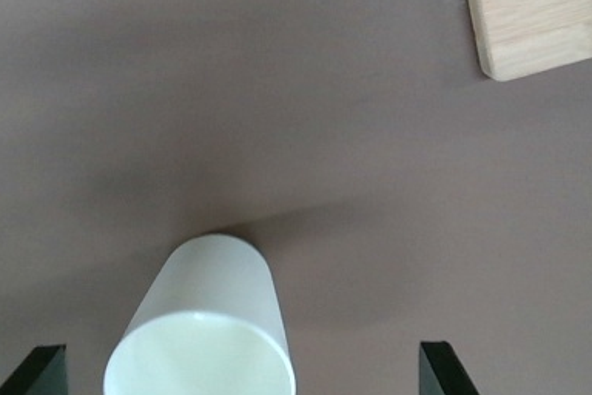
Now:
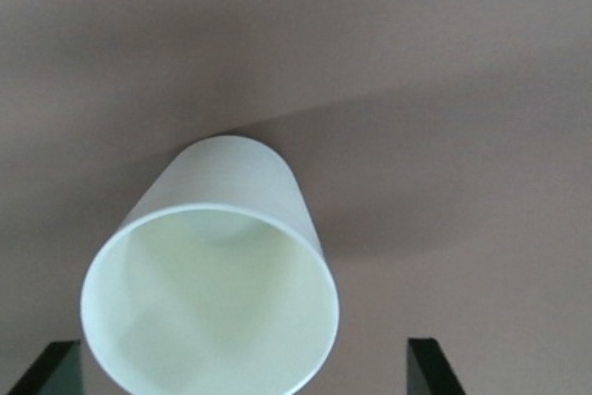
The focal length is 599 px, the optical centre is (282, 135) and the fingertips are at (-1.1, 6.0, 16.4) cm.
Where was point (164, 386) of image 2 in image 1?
out of view
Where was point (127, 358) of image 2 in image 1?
out of view
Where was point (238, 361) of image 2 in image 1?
out of view
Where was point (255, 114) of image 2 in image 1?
[238, 217]
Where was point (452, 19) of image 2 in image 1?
[391, 148]
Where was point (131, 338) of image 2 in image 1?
out of view
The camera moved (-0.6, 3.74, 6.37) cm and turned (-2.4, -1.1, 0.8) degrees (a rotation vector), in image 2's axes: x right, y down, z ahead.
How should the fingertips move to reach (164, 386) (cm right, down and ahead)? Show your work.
Same point in image 1: out of view, so can't triangulate
Depth ≈ 19.3 cm
Right of the camera = (x - centre x) × depth / focal length = (164 - 282) × 19.3 / 599 = -3.8 cm
Down from the camera = (y - centre y) × depth / focal length = (386 - 135) × 19.3 / 599 = 8.1 cm
Offset = (right, down, depth) - fingertips = (-3.8, 8.1, 19.3) - (-1.1, 6.0, 16.4) = (-2.7, 2.1, 2.9) cm
Between the fingers? no
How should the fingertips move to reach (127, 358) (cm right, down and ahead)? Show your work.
Same point in image 1: out of view, so can't triangulate
Depth ≈ 18.9 cm
Right of the camera = (x - centre x) × depth / focal length = (127 - 282) × 18.9 / 599 = -4.9 cm
Down from the camera = (y - centre y) × depth / focal length = (358 - 135) × 18.9 / 599 = 7.0 cm
Offset = (right, down, depth) - fingertips = (-4.9, 7.0, 18.9) - (-1.1, 6.0, 16.4) = (-3.8, 1.0, 2.5) cm
Between the fingers? no
